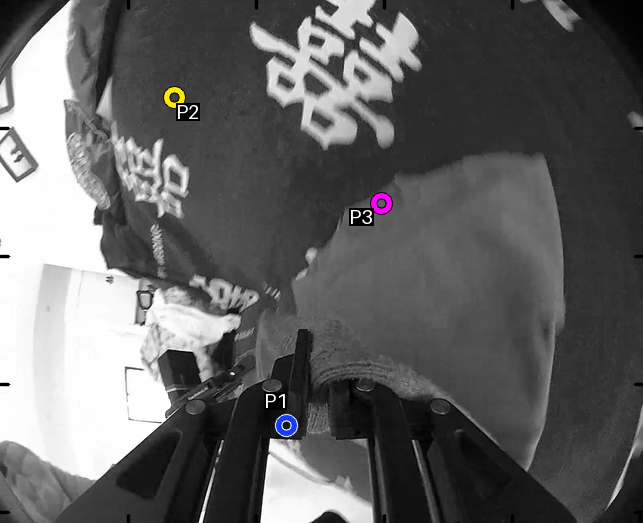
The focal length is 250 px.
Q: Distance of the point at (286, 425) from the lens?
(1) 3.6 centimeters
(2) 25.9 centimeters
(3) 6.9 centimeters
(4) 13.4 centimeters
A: 3
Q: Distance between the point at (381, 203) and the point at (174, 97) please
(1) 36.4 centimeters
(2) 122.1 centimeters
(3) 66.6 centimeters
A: 1
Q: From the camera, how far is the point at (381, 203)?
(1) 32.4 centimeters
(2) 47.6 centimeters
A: 1
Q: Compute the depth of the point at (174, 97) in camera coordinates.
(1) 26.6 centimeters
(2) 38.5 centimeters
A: 1
